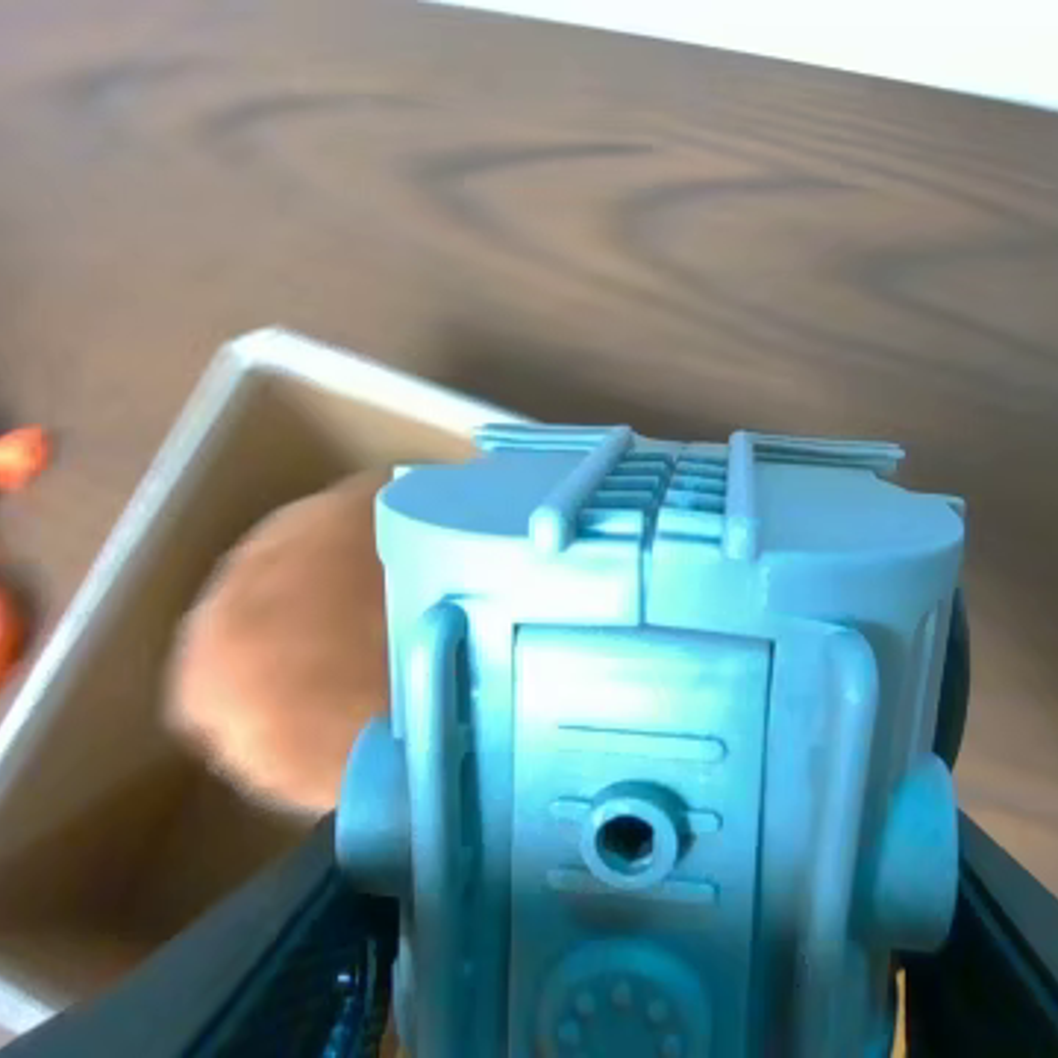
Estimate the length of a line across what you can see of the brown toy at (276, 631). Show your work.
Physical size ≈ 8.7 cm
Endpoints: (276, 512), (276, 806)
Size in pixels = 806 - 512 = 294 px
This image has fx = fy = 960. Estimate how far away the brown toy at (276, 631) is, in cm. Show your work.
Distance = focal length * physical size / size in pixels = 960 * 8.7 / 294 = 28.4 cm
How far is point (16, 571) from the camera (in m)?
0.38
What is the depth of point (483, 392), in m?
0.39
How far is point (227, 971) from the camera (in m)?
0.06
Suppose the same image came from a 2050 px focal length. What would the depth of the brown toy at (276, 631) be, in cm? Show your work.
Distance = focal length * physical size / size in pixels = 2050 * 8.7 / 294 = 60.7 cm
